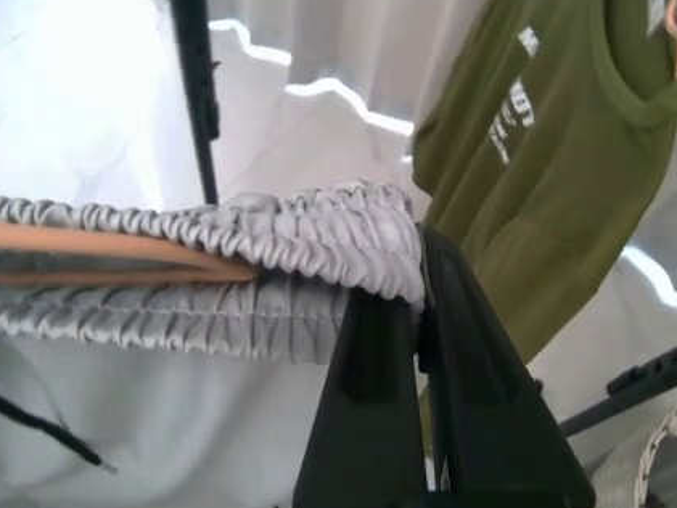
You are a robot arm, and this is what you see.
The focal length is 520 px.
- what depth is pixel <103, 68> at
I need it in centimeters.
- Approx. 149.3 centimeters
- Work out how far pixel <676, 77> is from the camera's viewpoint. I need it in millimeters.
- Approx. 288 millimeters
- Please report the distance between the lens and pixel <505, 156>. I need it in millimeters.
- Approx. 485 millimeters
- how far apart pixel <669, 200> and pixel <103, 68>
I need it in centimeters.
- Approx. 152.2 centimeters
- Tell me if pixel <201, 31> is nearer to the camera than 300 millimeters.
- No
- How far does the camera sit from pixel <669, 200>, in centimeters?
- Approx. 115.1 centimeters
